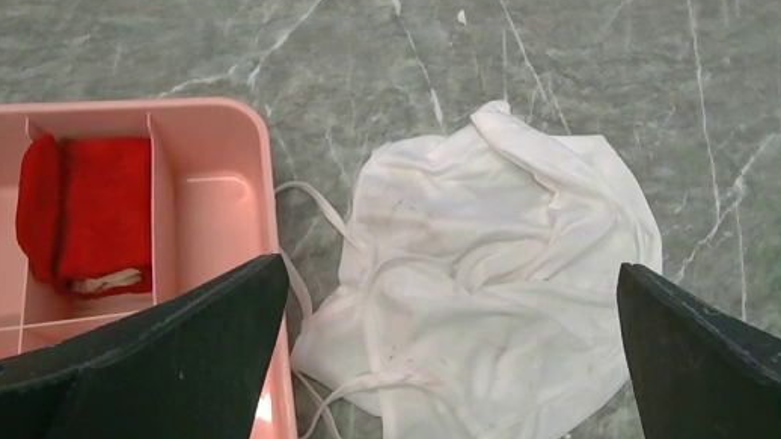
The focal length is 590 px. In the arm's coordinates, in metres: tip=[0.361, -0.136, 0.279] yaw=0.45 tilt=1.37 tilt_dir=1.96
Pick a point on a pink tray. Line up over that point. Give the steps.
Pink tray: pixel (213, 198)
Spot straight below the gripper: (353, 413)
Error right in the picture ≈ -0.109 m
Error up in the picture ≈ 0.133 m
Picture right, in the arm's axes = (cos(yaw), sin(yaw)) = (cos(0.45), sin(0.45)) = (0.900, 0.435)
Picture up, in the arm's axes = (-sin(yaw), cos(yaw)) = (-0.435, 0.900)
Move = error right × picture right + error up × picture up = -0.109 × (0.900, 0.435) + 0.133 × (-0.435, 0.900) = (-0.156, 0.072) m
New position = tip + move = (0.361, -0.136) + (-0.156, 0.072) = (0.205, -0.064) m
Distance to move = √((-0.156)² + 0.072²) = 0.172 m
Lined up to begin with (within 0.02 m)? 0.172 ≥ 0.02, so no
